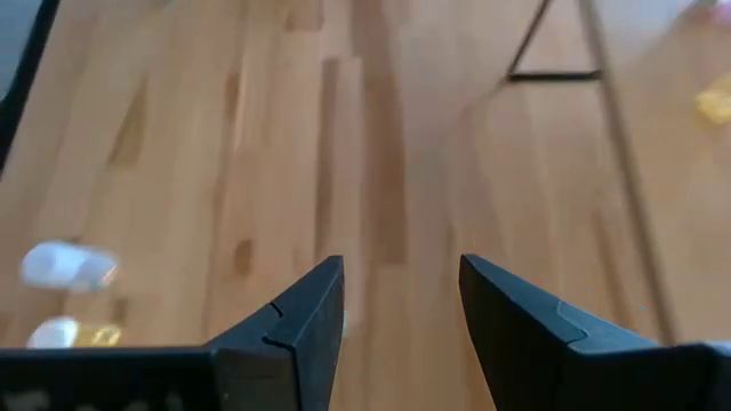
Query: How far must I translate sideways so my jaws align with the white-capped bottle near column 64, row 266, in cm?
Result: left by 25.0 centimetres
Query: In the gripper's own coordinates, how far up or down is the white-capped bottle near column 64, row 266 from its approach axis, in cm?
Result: down by 8.8 centimetres
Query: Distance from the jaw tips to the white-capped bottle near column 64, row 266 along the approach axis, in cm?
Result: 15.3 centimetres
